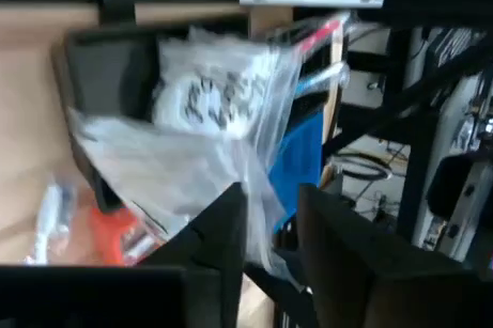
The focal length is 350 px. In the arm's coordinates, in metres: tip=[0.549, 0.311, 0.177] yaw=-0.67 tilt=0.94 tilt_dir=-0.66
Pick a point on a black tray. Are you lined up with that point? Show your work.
Black tray: at (102, 62)
Spot straight below the gripper: (16, 107)
Gap right in the picture ≈ 0.059 m
Gap up in the picture ≈ 0.020 m
Picture right, in the arm's axes = (cos(yaw), sin(yaw)) = (cos(-0.67), sin(-0.67)) = (0.784, -0.621)
Picture up, in the arm's axes = (-sin(yaw), cos(yaw)) = (0.621, 0.784)
Move = gap right × picture right + gap up × picture up = 0.059 × (0.784, -0.621) + 0.020 × (0.621, 0.784) = (0.059, -0.021) m
New position = tip + move = (0.549, 0.311) + (0.059, -0.021) = (0.608, 0.290) m
Distance to move = √(0.059² + (-0.021)²) = 0.063 m
Lined up (within 0.02 m)? 0.063 ≥ 0.02, so no
